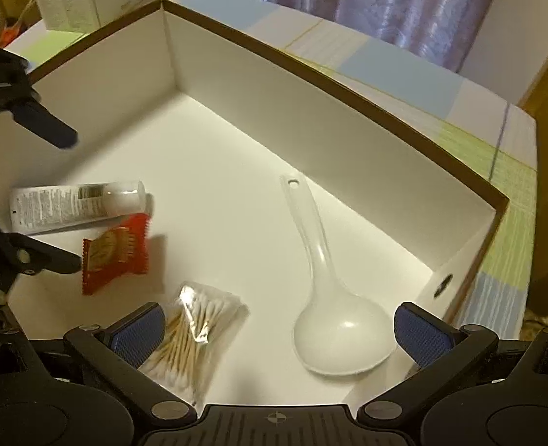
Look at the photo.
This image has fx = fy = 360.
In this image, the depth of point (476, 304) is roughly 28.1 centimeters.
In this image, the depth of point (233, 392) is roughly 24.0 centimeters.
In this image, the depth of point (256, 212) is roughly 31.3 centimeters.
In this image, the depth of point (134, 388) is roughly 6.4 centimeters.
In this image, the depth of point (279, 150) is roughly 33.4 centimeters.
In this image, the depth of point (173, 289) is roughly 27.6 centimeters.
